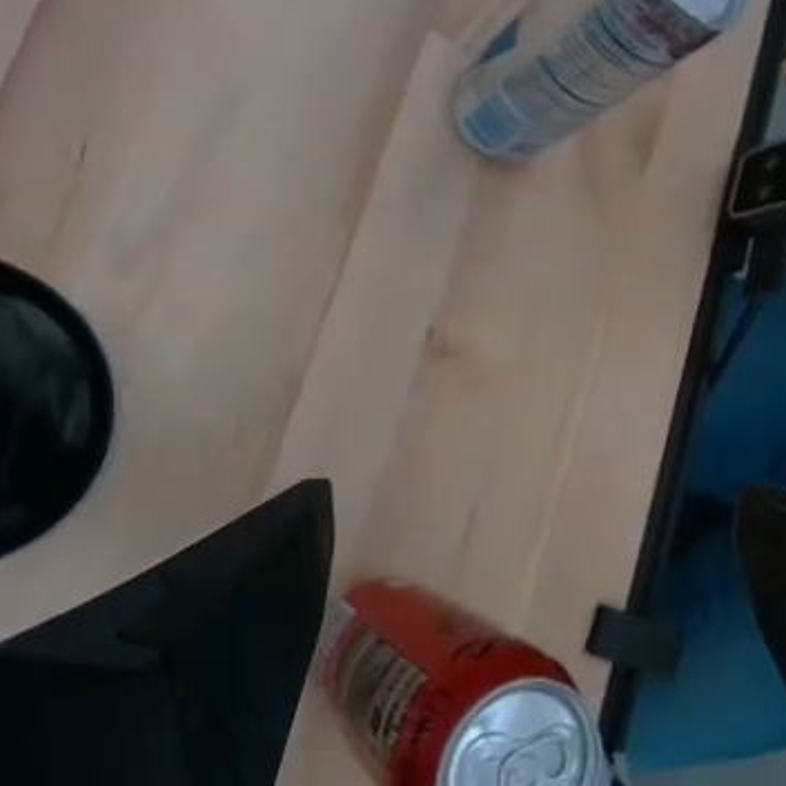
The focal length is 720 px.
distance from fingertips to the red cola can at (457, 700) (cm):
12
